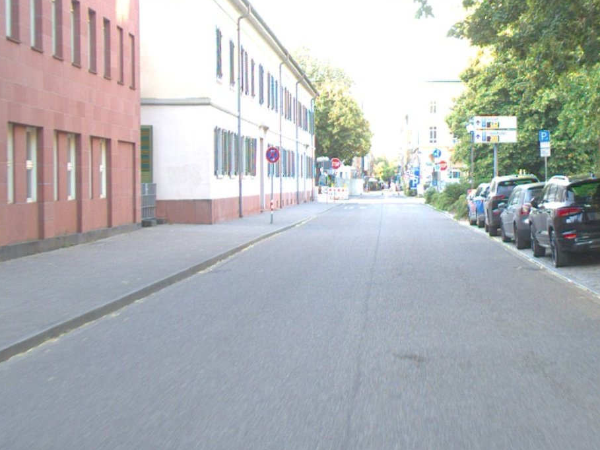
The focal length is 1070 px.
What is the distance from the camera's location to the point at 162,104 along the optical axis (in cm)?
3712

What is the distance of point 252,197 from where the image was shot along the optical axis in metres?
47.7

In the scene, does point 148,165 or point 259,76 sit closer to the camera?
point 148,165

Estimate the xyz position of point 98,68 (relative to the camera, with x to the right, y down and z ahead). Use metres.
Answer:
(-5.09, -3.82, 27.97)

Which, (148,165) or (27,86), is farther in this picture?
(148,165)

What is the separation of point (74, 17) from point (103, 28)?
2276 millimetres

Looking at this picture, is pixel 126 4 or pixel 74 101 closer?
pixel 74 101

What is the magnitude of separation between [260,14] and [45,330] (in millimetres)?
36287

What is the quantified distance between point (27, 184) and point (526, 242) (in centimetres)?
1110

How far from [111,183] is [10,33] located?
8.06 metres

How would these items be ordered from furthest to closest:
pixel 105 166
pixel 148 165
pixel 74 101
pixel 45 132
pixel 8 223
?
pixel 148 165 → pixel 105 166 → pixel 74 101 → pixel 45 132 → pixel 8 223

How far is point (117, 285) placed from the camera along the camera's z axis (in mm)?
16149

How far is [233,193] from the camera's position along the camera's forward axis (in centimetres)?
4208

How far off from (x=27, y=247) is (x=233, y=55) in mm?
21487

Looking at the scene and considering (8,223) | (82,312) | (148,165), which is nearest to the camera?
(82,312)

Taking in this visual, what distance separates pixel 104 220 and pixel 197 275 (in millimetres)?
10147

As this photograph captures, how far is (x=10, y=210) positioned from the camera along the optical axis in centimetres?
2133

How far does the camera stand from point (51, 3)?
940 inches

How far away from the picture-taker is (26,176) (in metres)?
22.6

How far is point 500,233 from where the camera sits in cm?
3037

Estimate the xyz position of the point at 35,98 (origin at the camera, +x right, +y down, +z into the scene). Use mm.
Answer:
(-5381, -2490, 22667)

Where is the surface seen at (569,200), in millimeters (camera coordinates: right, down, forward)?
(4975, -416, 19323)

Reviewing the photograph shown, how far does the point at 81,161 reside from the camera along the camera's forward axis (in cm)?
2647
